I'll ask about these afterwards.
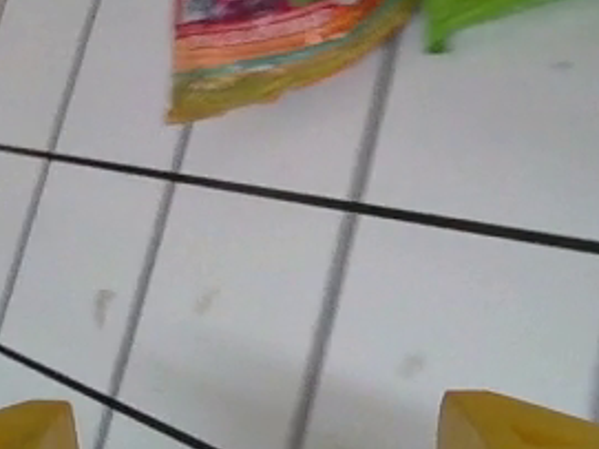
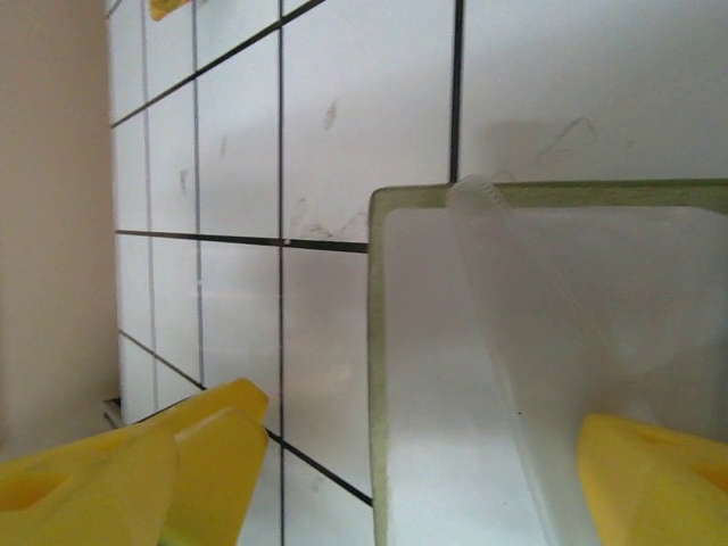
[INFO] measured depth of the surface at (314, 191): 192 millimetres
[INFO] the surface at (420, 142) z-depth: 147 millimetres
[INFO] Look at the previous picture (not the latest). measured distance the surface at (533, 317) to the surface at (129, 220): 196 millimetres
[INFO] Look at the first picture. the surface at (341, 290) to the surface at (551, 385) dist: 81 millimetres
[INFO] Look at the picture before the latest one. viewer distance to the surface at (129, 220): 398 millimetres
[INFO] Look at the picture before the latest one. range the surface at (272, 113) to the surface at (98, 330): 128 millimetres
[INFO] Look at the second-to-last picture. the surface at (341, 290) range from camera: 318 millimetres
